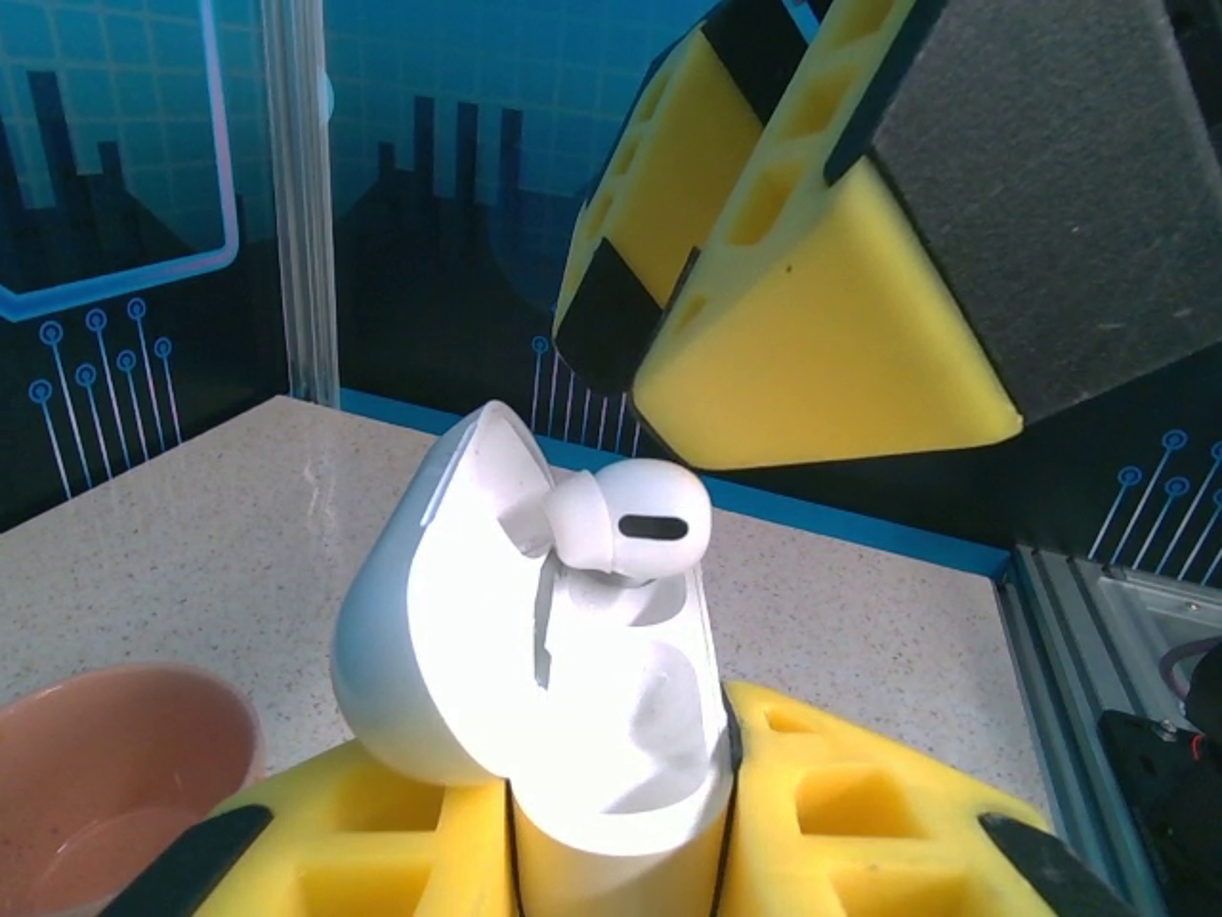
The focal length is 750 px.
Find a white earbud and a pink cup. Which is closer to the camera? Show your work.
White earbud: pixel (634, 520), depth ≈ 8.6 cm
Pink cup: pixel (121, 755), depth ≈ 33.5 cm
Depths: 8.6 < 33.5
Closer to the camera: white earbud
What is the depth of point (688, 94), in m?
0.128
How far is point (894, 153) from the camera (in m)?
0.065
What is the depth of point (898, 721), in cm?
46.2
